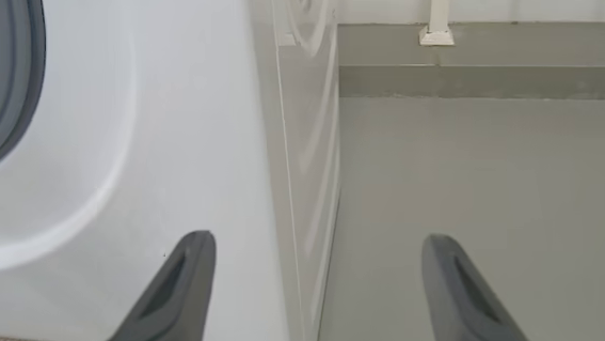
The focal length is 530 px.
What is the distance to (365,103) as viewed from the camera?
1.05 metres

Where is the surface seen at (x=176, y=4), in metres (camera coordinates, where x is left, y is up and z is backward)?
(0.062, 0.082, -0.260)

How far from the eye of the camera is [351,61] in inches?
40.91

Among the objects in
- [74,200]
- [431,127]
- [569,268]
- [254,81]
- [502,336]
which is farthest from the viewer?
[431,127]

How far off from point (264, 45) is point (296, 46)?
94 millimetres

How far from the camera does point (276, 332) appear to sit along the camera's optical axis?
15.92 inches

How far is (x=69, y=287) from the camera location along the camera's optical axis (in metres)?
0.41

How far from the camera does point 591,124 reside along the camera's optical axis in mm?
934

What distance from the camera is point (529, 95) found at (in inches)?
40.29

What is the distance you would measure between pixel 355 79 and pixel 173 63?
786mm

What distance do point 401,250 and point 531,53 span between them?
22.23 inches

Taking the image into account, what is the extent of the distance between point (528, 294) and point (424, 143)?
0.35m

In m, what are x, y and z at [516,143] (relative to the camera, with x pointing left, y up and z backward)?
(-0.361, 0.047, -0.900)

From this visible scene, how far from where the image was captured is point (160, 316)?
8.1cm

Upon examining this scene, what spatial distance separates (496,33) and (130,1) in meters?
1.01

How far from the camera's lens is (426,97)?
1.05m

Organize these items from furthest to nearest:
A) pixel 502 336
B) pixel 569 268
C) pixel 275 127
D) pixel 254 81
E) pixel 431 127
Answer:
pixel 431 127 > pixel 569 268 > pixel 275 127 > pixel 254 81 > pixel 502 336

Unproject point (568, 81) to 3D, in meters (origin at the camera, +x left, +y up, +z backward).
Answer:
(-0.499, 0.169, -0.999)

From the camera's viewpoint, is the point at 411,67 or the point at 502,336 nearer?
the point at 502,336

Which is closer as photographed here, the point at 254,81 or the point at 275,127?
the point at 254,81

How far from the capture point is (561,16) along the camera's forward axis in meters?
1.15

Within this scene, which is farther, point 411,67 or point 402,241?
point 411,67

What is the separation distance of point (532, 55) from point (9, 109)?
963 millimetres
